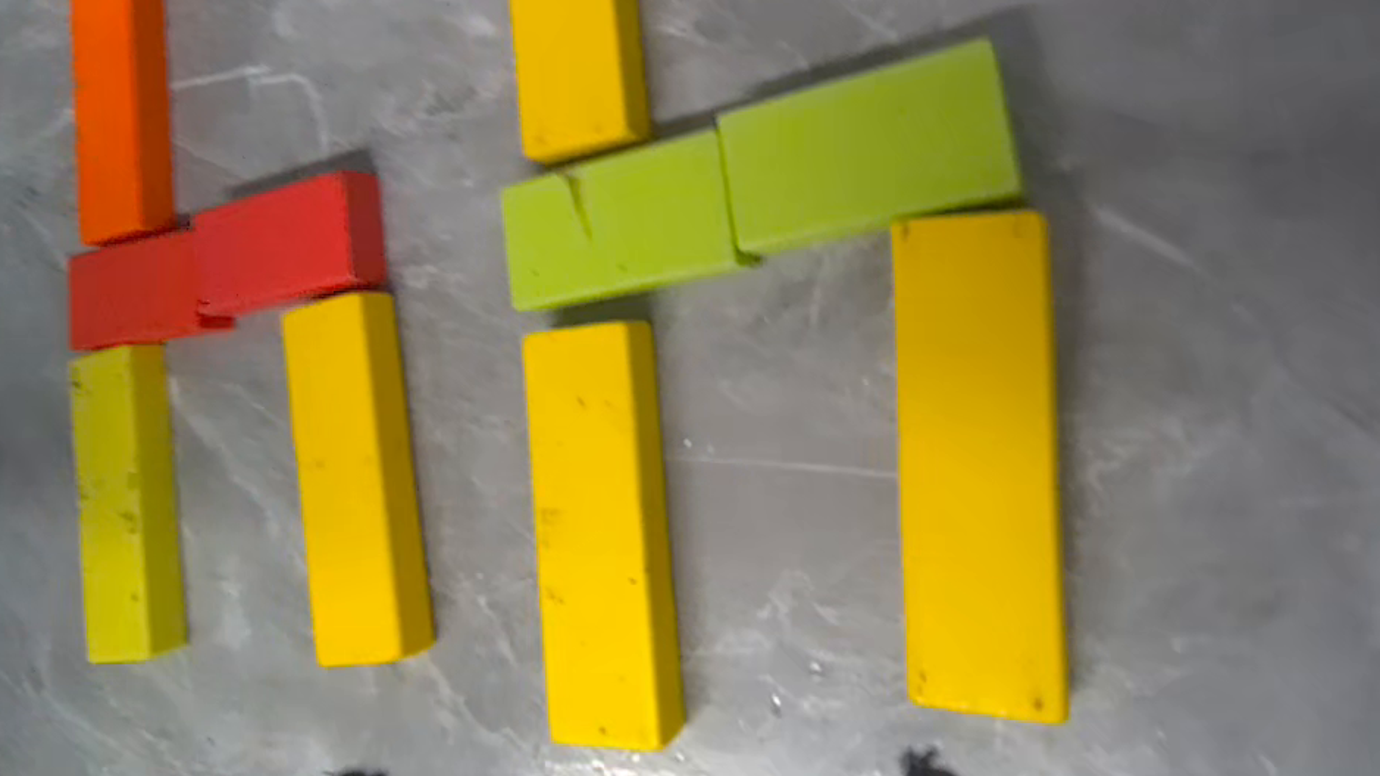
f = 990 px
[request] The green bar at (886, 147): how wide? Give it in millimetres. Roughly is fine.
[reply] About 30mm.
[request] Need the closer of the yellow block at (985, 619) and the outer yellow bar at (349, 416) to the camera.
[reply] The yellow block.
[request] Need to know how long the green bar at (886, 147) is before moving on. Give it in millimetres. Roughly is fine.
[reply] Around 58mm long.
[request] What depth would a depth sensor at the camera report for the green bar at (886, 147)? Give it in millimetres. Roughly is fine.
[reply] Maybe 204mm.
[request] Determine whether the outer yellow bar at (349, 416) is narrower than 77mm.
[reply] Yes.
